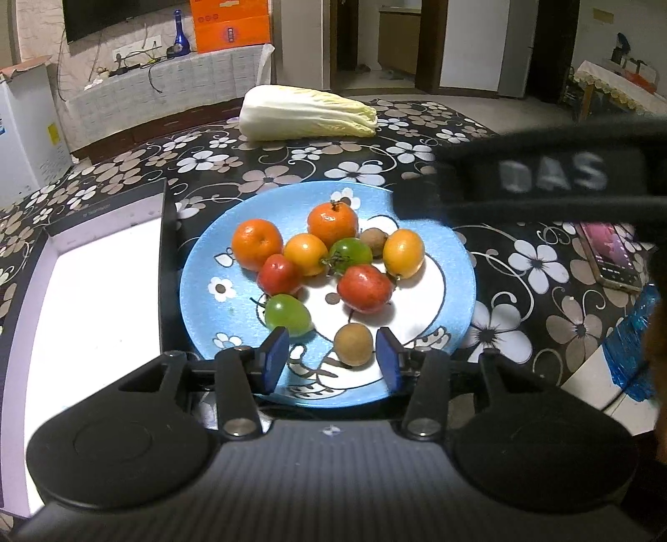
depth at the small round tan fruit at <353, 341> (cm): 17.4
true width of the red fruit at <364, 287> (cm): 3.3
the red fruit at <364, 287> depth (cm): 19.3
